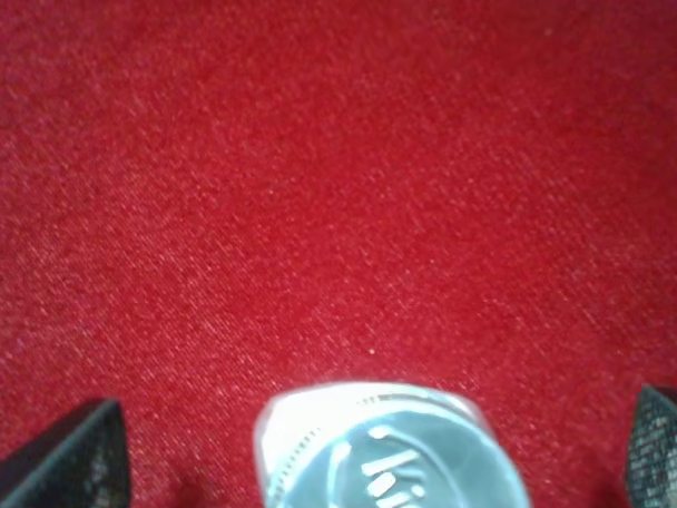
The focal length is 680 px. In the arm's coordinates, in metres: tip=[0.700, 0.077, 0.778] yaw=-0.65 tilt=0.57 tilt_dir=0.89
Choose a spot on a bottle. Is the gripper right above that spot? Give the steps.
Bottle: at (384, 461)
Going straight down, the gripper lands at: (372, 438)
Offset right in the image ≈ -0.001 m
Offset up in the image ≈ 0.000 m
Image right, in the arm's axes = (cos(yaw), sin(yaw)) = (cos(-0.65), sin(-0.65)) = (0.796, -0.605)
Image up, in the arm's axes = (-sin(yaw), cos(yaw)) = (0.605, 0.796)
Move = offset right * image right + offset up * image up = -0.001 * (0.796, -0.605) + 0.000 * (0.605, 0.796) = (-0.001, 0.001) m
Target = tip + move = (0.700, 0.077) + (-0.001, 0.001) = (0.699, 0.078) m
Length of the move = sqrt((-0.001)^2 + 0.001^2) = 0.001 m
Lined up (within 0.02 m)? 0.001 < 0.02, so yes
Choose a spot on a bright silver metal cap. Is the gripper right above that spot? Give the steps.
Bright silver metal cap: at (412, 490)
Going straight down, the gripper lands at: (372, 438)
Offset right in the image ≈ 0.002 m
Offset up in the image ≈ -0.002 m
Image right, in the arm's axes = (cos(yaw), sin(yaw)) = (cos(-0.65), sin(-0.65)) = (0.796, -0.605)
Image up, in the arm's axes = (-sin(yaw), cos(yaw)) = (0.605, 0.796)
Move = offset right * image right + offset up * image up = 0.002 * (0.796, -0.605) + (-0.002) * (0.605, 0.796) = (0.000, -0.003) m
Target = tip + move = (0.700, 0.077) + (0.000, -0.003) = (0.700, 0.074) m
Length of the move = sqrt(0.000^2 + (-0.003)^2) = 0.003 m
Lined up (within 0.02 m)? 0.003 < 0.02, so yes
